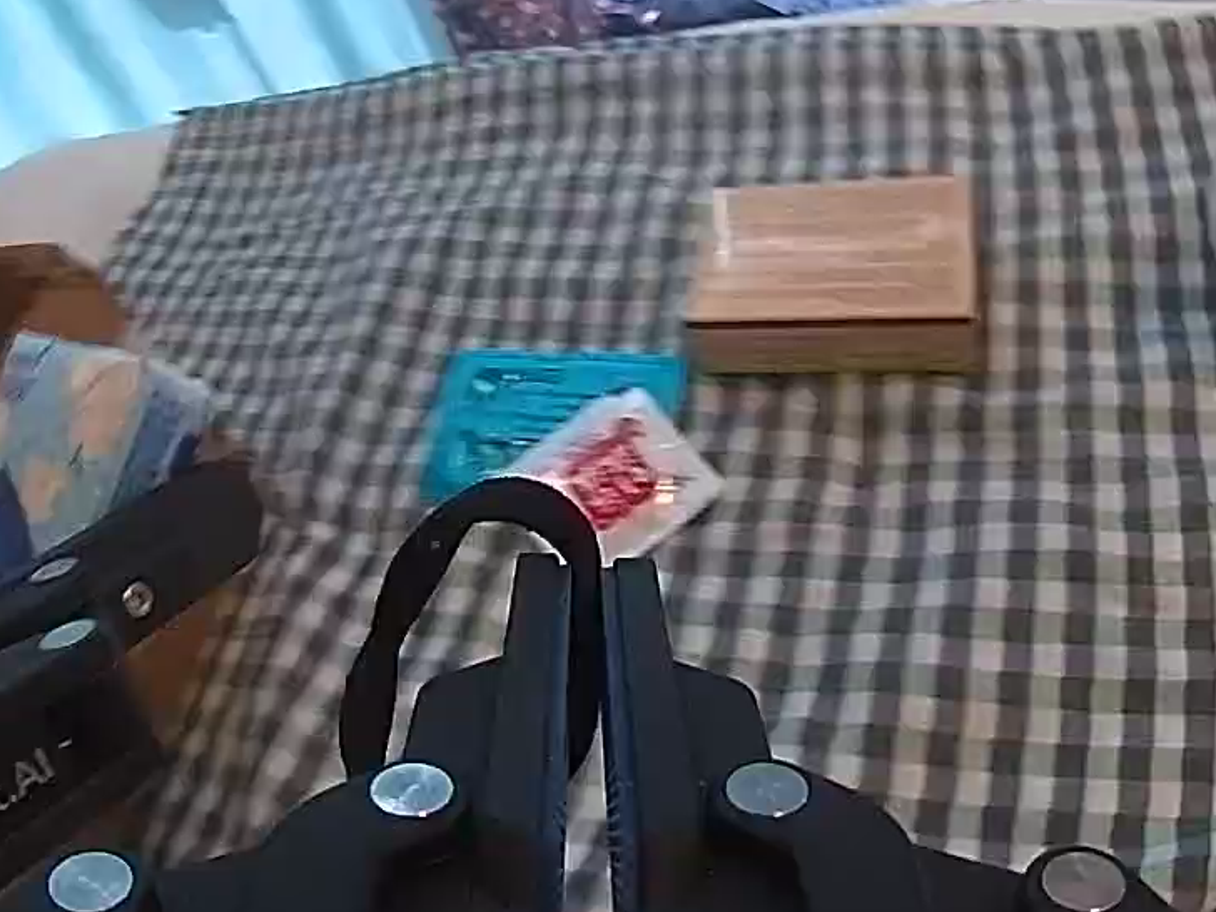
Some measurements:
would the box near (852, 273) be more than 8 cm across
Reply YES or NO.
YES

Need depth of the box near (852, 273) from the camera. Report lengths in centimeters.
35.7 cm

